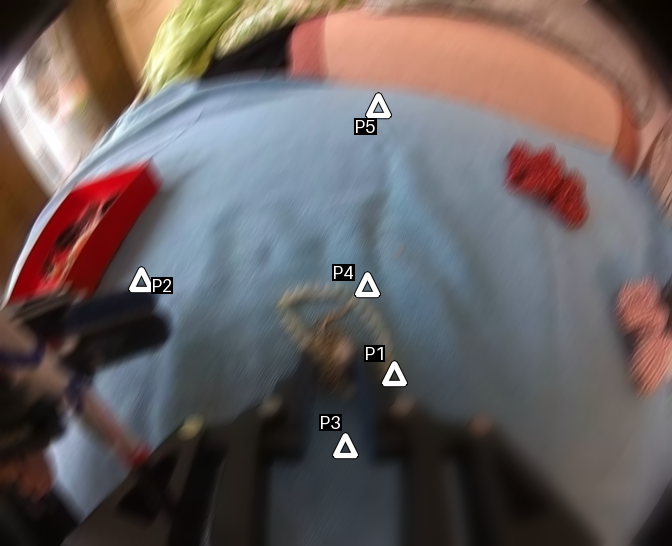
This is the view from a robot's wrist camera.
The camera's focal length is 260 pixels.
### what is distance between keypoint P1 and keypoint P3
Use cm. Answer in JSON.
{"value_cm": 4.2}

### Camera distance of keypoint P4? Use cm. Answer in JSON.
{"value_cm": 14.4}

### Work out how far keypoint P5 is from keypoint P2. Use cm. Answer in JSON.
{"value_cm": 34.3}

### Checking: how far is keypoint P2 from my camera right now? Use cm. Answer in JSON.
{"value_cm": 16.4}

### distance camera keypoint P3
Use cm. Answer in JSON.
{"value_cm": 10.2}

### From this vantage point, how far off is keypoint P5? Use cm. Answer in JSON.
{"value_cm": 28.0}

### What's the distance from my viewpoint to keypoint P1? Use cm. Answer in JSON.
{"value_cm": 11.8}

